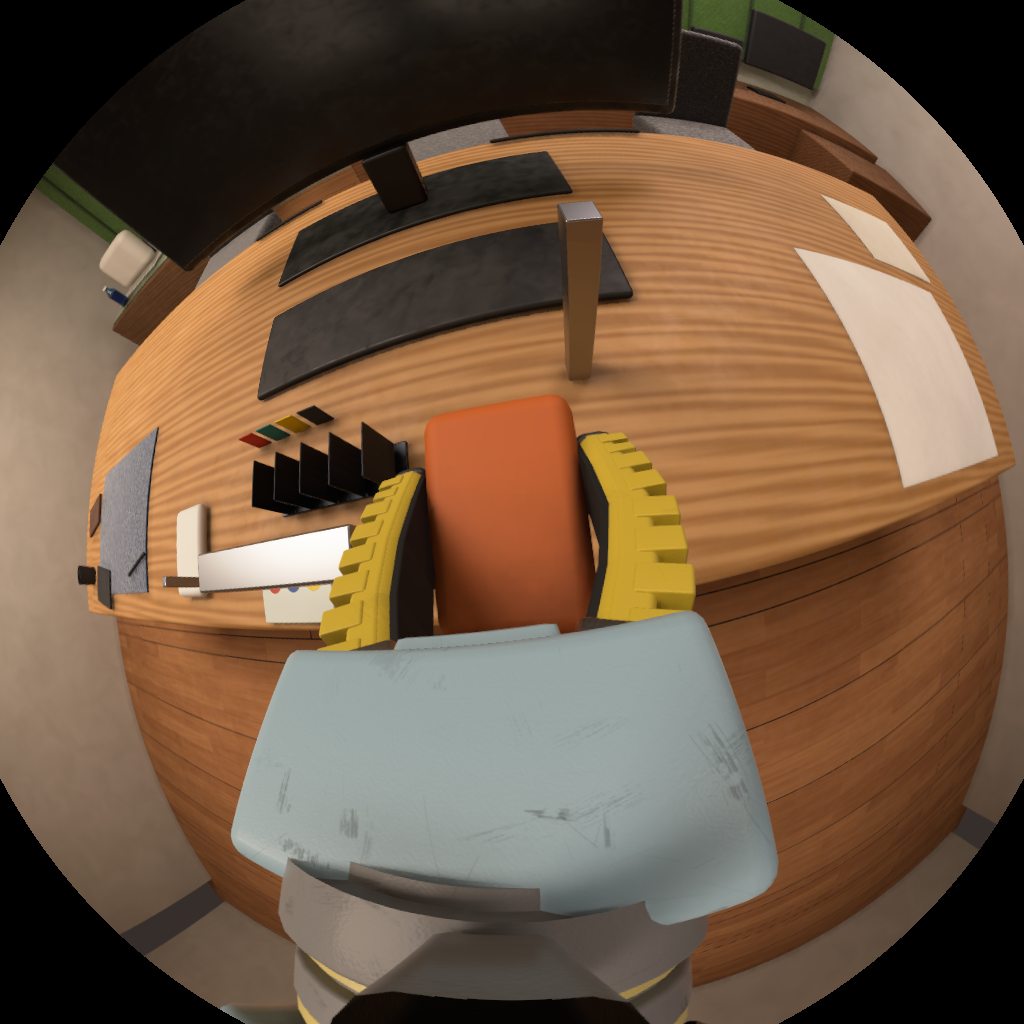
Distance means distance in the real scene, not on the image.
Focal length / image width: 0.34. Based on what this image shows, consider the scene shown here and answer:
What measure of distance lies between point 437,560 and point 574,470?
59mm

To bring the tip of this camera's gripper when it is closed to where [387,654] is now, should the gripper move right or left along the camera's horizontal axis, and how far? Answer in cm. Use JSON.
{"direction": "left", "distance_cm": 1.9}

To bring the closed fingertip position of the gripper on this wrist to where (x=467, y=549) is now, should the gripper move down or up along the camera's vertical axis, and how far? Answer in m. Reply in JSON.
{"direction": "down", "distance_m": 0.024}

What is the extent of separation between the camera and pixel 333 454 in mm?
389

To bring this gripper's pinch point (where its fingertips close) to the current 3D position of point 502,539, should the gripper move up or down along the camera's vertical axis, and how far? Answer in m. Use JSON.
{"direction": "down", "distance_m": 0.020}

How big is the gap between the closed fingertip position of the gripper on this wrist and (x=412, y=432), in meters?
0.372

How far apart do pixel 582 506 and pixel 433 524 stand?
5.4 cm

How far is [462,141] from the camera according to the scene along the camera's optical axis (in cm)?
89.8

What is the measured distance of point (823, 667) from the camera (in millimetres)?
912

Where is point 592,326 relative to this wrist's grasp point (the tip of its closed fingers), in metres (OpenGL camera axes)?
(0.088, 0.187, -0.188)

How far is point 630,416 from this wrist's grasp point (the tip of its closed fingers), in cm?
34.6

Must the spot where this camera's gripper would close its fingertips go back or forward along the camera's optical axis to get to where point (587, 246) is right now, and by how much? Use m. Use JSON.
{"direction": "forward", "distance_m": 0.077}

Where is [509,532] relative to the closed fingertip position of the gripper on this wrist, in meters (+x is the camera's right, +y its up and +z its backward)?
(0.002, -0.018, 0.021)

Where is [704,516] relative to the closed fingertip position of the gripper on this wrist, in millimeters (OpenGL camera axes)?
(246, -16, -254)

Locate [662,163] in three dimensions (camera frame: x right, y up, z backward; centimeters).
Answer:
(38.3, 88.7, -50.2)

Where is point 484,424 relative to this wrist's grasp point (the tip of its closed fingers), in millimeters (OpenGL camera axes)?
(-8, 22, 14)

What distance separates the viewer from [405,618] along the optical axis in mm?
83

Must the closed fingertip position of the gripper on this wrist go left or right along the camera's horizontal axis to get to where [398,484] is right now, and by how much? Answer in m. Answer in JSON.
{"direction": "left", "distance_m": 0.042}

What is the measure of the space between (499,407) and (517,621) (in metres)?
0.078

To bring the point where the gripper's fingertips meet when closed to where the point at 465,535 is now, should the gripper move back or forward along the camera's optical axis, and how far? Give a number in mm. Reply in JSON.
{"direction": "back", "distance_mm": 18}
